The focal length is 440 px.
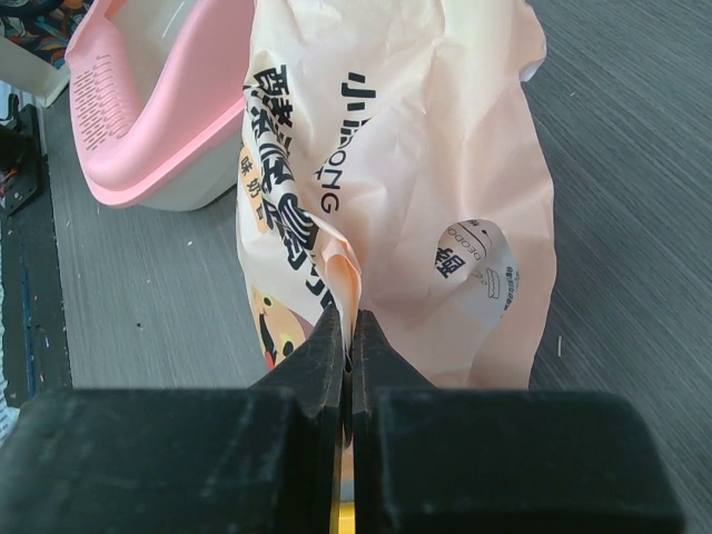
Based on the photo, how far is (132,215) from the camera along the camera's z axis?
493mm

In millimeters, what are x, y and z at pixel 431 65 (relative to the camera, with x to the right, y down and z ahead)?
(28, -76, 163)

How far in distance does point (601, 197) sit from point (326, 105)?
8.09 inches

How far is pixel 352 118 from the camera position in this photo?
16.2 centimetres

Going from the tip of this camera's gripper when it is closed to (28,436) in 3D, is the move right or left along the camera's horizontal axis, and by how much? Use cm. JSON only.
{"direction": "left", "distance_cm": 2.2}

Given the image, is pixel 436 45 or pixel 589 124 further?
pixel 589 124

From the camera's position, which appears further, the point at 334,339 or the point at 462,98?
the point at 462,98

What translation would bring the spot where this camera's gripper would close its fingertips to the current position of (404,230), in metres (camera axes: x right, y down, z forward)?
(0.019, -0.030, 0.000)

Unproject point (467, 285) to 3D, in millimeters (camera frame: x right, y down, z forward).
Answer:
(42, 7, 167)

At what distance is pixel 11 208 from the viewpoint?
607 millimetres

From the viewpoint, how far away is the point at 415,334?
0.164m

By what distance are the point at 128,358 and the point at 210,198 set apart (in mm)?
178

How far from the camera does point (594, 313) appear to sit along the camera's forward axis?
0.856 feet

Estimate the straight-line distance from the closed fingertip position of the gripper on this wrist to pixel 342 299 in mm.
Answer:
26

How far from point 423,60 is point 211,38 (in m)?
0.202

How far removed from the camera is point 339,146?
0.159m

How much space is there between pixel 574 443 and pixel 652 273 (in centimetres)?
27.2

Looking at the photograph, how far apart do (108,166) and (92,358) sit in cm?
21.3

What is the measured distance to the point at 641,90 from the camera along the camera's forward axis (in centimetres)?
28.7

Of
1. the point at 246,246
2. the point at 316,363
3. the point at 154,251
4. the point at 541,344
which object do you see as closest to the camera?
the point at 316,363

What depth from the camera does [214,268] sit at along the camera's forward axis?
412 mm

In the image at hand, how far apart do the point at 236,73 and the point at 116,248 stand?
276mm

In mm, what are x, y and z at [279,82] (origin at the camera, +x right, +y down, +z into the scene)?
(-30, -70, 166)

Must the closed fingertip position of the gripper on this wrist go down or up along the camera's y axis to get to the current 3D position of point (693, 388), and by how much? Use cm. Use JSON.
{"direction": "down", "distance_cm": 4.7}

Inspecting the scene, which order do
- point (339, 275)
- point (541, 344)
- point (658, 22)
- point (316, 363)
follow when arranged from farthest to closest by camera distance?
point (658, 22) → point (541, 344) → point (339, 275) → point (316, 363)

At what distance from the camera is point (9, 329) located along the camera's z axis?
1.735ft

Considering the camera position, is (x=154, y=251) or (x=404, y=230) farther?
(x=154, y=251)
